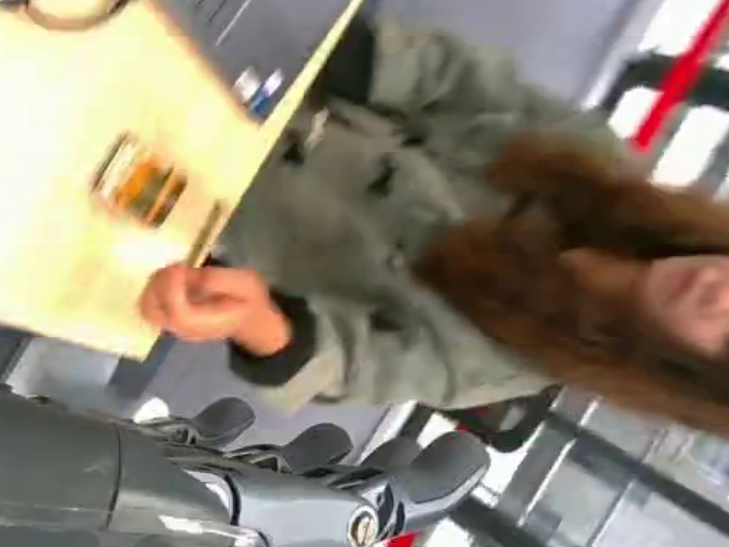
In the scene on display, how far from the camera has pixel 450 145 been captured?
2.919ft

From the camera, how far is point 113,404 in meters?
1.528

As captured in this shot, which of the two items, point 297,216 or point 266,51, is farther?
point 297,216

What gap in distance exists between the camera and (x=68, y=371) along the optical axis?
149.9cm

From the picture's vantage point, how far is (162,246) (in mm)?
602

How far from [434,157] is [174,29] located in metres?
0.448

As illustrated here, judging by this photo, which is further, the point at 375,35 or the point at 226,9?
the point at 375,35

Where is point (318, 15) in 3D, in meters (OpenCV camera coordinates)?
(-0.047, -0.258, 0.631)

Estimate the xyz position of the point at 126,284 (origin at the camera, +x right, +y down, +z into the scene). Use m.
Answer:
(-0.229, 0.010, 0.586)

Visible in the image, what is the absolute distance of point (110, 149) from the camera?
1.678 ft

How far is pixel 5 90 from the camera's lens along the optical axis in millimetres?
423

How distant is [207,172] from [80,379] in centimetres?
114.8

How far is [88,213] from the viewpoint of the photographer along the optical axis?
0.520 m

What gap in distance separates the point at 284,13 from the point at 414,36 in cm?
39.3

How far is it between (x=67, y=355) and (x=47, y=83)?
3.935ft

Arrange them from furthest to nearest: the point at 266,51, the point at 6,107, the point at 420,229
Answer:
the point at 420,229 > the point at 266,51 > the point at 6,107

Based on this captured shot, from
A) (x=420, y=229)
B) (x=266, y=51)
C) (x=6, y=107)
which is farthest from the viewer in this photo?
(x=420, y=229)

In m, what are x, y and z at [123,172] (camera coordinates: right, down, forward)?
(-0.209, -0.087, 0.530)

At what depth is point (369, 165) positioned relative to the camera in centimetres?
86.0

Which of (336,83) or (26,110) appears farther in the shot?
(336,83)

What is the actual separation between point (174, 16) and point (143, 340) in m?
0.317

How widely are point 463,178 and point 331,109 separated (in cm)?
21.6

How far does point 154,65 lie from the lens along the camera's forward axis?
511 mm
